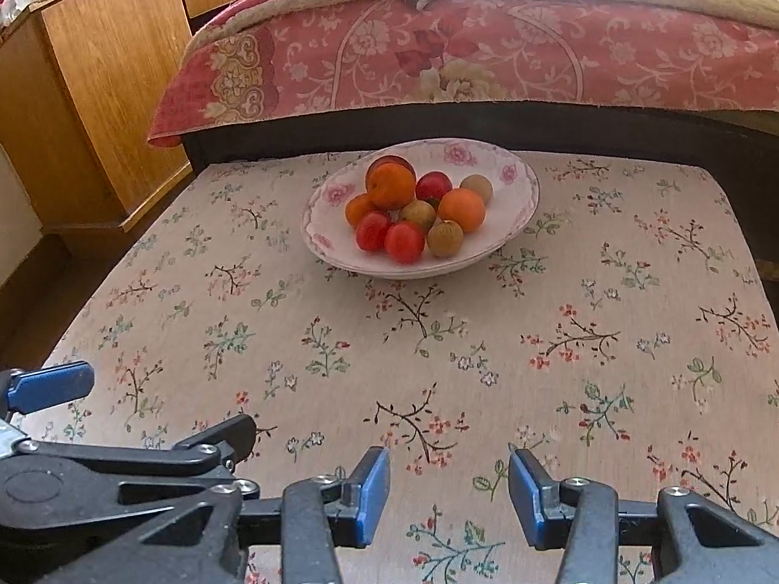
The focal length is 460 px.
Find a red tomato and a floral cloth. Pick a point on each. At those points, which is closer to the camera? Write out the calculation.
Red tomato: at (404, 241), depth ≈ 31.1 cm
Floral cloth: at (613, 342), depth ≈ 26.8 cm
Comparison: 26.8 < 31.1
Closer: floral cloth
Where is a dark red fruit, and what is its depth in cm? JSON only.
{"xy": [435, 186], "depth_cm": 34.3}
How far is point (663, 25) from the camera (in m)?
0.296
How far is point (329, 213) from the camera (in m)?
0.355
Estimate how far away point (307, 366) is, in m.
0.286
